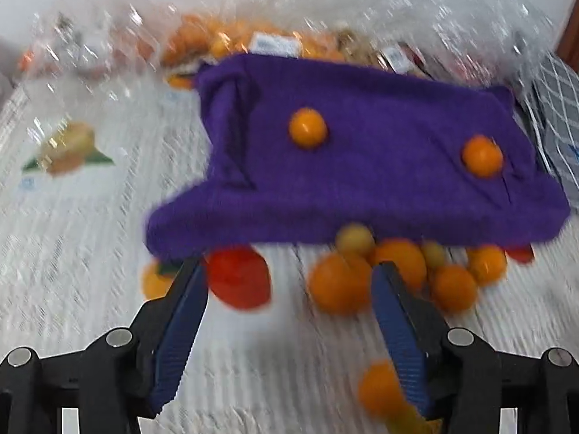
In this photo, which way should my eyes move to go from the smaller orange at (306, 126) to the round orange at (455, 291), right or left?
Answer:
Right.
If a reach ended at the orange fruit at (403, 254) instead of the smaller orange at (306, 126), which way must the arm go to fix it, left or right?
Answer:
Left.
